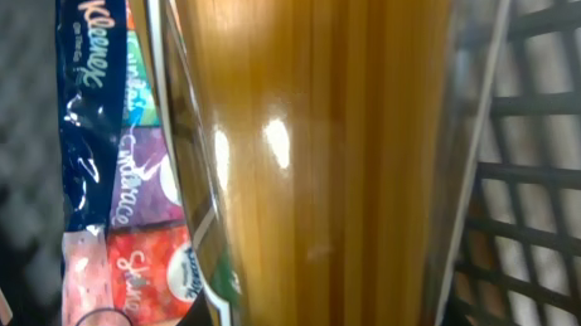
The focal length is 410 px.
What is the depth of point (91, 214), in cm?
19.8
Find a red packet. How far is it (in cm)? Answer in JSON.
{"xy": [153, 259], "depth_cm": 20.9}
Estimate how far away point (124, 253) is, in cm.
20.4
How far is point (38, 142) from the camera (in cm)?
23.5
